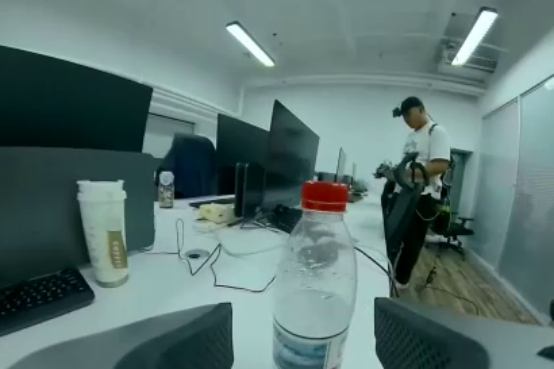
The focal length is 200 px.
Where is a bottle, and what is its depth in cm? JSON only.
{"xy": [312, 298], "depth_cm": 12.4}
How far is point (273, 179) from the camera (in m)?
0.725
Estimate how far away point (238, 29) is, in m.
2.096
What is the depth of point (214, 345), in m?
0.068
